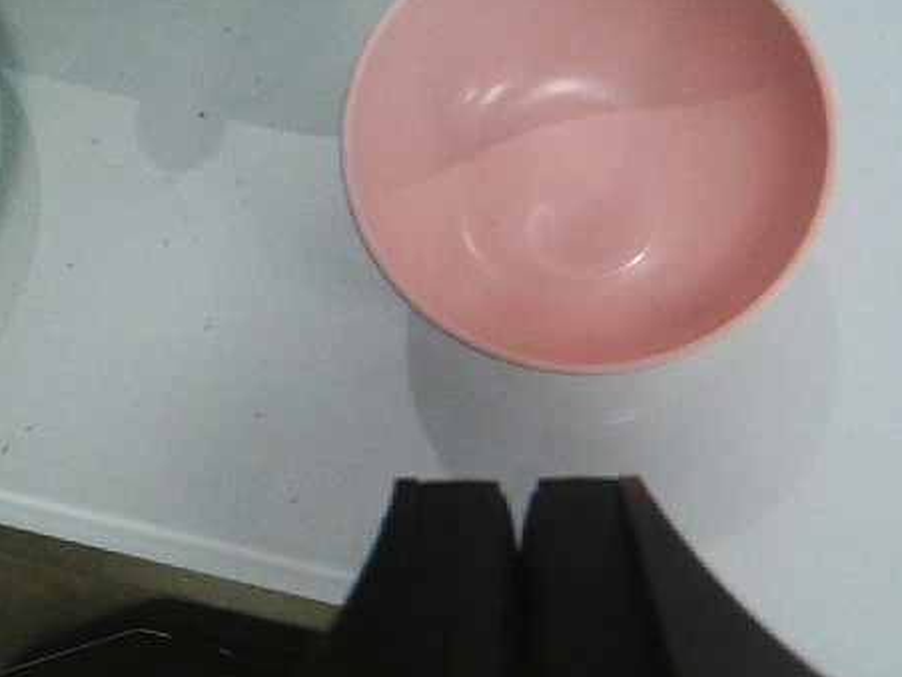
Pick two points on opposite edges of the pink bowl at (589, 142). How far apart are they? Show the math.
Actual size ≈ 13.4 cm
Edges: (344, 143), (831, 143)
Size in the image = 831 - 344 = 487 px
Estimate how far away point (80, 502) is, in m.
0.31
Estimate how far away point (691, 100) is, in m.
0.31
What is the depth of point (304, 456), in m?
0.31
